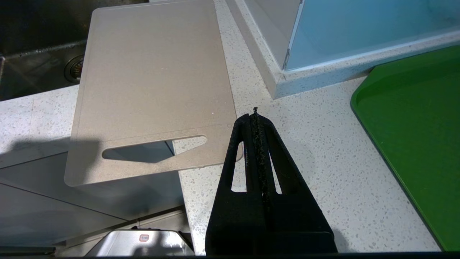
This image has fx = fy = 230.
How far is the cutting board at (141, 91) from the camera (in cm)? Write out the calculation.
Actual span ≈ 24.8 cm
Edges: (77, 98), (230, 82)
Apparent span = √((230 - 77)² + (98 - 82)²) = 154 px
Distance = focal length · actual span / apparent span = 230 · 24.8 / 154 = 37.0 cm
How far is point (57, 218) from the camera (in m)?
0.680
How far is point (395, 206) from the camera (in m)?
0.287
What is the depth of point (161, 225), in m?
1.099
